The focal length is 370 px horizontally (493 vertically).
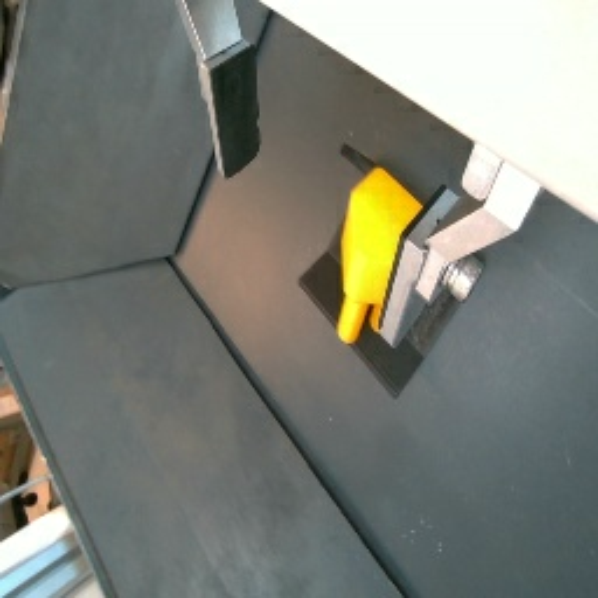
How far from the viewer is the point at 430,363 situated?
326 millimetres

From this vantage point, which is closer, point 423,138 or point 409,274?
point 409,274

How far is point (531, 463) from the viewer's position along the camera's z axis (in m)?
0.292

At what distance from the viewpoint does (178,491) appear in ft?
1.235

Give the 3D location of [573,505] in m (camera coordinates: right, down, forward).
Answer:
(0.217, 0.120, 0.279)

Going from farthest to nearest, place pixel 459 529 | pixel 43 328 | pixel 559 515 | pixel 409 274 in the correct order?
1. pixel 43 328
2. pixel 459 529
3. pixel 559 515
4. pixel 409 274

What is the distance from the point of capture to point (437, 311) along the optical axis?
1.030 ft

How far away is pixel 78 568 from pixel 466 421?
412 mm

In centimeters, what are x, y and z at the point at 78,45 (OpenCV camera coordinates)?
(-22.1, -19.7, 37.3)

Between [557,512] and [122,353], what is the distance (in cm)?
44.4

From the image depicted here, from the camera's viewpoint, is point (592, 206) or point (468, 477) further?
point (468, 477)

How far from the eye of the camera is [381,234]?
242 millimetres

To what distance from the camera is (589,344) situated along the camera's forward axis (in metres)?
0.268

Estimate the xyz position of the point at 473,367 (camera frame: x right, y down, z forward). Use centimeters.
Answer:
(15.4, 4.4, 30.9)

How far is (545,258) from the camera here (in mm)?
278

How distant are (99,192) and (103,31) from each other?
13.3cm

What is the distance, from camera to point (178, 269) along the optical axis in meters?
0.485

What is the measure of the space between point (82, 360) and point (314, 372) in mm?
275

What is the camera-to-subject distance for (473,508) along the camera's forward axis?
1.036ft

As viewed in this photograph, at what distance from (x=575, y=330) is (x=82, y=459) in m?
0.467

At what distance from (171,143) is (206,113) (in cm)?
4.9

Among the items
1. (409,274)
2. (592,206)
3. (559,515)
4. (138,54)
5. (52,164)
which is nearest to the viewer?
(592,206)

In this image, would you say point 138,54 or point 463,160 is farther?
point 138,54
